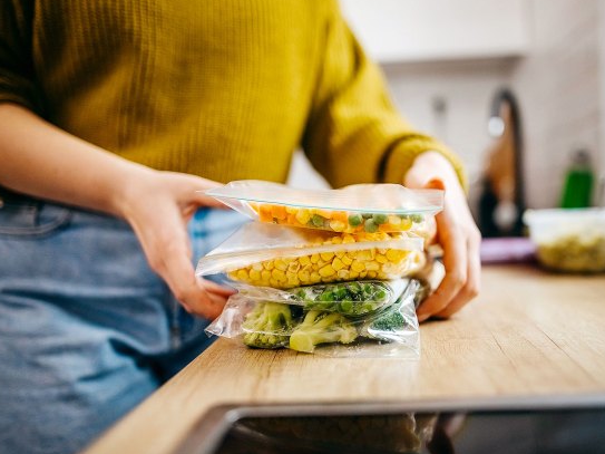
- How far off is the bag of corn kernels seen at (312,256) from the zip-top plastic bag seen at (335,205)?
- Approximately 44 millimeters
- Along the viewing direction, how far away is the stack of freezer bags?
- Approximately 540 millimeters
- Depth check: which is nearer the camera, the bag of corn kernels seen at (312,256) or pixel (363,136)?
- The bag of corn kernels seen at (312,256)
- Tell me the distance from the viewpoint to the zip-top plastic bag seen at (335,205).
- Approximately 528 millimeters
